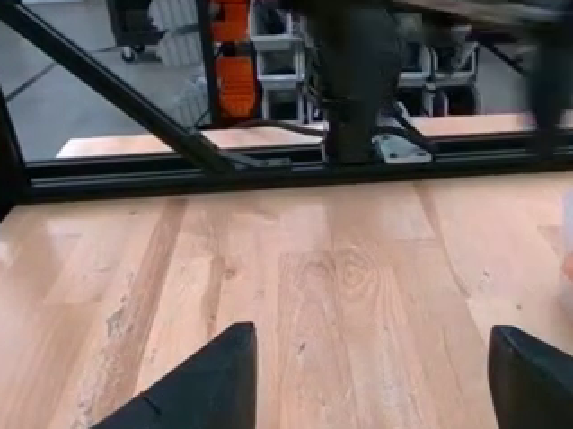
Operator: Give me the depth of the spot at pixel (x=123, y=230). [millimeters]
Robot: Looks like 557 millimeters.
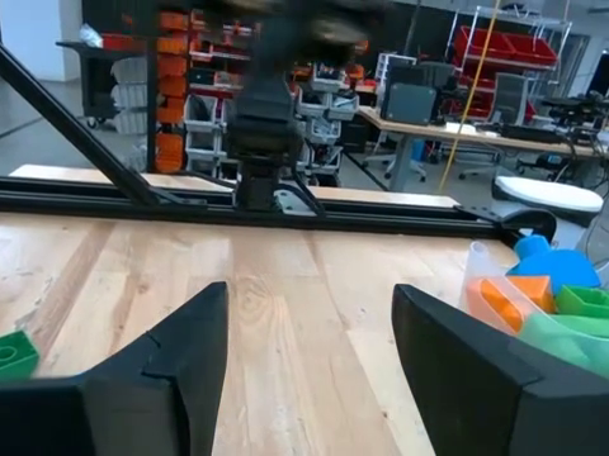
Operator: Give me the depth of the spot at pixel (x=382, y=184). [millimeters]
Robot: Looks like 3538 millimeters.
